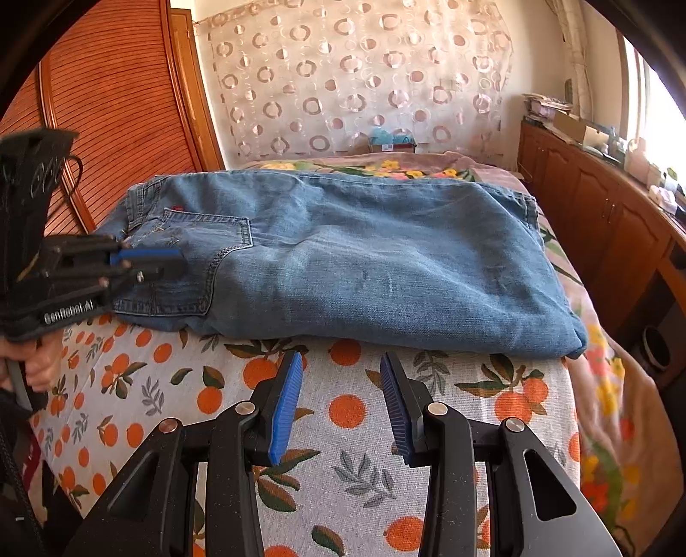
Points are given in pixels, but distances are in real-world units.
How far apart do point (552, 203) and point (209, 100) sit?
8.230 feet

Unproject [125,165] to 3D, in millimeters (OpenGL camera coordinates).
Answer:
(-797, 479, -675)

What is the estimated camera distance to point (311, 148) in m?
1.79

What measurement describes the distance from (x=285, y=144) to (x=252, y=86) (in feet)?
1.82

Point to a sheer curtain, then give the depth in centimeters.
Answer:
(356, 77), 136.3 centimeters

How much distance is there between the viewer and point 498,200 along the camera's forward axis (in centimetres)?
25.3

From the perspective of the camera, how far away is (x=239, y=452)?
59 millimetres

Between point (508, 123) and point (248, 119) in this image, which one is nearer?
point (508, 123)

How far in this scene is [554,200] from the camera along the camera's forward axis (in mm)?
1100

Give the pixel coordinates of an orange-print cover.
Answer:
[343,411]

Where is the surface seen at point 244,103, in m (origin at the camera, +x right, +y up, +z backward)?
(-0.727, 1.445, -1.564)

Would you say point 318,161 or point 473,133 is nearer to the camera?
point 318,161

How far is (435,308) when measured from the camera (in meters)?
0.17

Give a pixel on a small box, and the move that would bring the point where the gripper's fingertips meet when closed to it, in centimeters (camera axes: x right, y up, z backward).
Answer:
(394, 146), offset (34.3, 98.7, -140.0)

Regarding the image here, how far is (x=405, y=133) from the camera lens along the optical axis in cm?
158.7

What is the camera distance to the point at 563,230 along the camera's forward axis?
105.2 centimetres

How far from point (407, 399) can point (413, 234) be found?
0.20m

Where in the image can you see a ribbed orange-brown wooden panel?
(116, 99)

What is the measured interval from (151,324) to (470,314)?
0.28 metres

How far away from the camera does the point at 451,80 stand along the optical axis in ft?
3.99

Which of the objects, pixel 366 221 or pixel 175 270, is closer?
pixel 175 270
